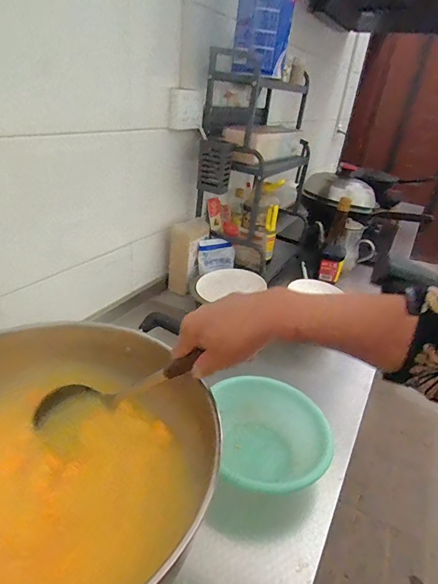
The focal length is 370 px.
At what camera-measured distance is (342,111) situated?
224.5 cm

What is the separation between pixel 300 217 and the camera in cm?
137.2

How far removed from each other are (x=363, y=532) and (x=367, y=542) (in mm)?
29

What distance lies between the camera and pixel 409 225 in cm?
151.5

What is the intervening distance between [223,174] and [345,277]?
72.9 centimetres

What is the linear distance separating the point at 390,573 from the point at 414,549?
12.9 centimetres

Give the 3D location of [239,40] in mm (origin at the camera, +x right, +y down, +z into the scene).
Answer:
(49, -594, 874)

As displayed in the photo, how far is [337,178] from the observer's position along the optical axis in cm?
141.3

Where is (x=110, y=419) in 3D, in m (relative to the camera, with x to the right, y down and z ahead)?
(-0.141, 0.165, 0.479)

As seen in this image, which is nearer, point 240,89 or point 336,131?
point 240,89

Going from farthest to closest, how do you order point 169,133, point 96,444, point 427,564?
point 427,564 > point 169,133 > point 96,444

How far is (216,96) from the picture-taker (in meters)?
1.060

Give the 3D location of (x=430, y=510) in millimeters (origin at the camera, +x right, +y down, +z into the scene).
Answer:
(792, 821, 1386)

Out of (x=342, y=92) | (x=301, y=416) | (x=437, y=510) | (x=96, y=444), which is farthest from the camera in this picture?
(x=342, y=92)

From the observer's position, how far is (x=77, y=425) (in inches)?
18.18

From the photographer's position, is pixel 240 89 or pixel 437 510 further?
pixel 437 510

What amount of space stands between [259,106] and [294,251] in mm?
515

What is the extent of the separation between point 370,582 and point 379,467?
1.330 ft

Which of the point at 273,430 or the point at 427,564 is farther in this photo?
the point at 427,564

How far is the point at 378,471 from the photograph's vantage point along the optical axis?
4.809 ft

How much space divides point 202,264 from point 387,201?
1371mm

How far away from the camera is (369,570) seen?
3.910 feet

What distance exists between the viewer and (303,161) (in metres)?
1.212
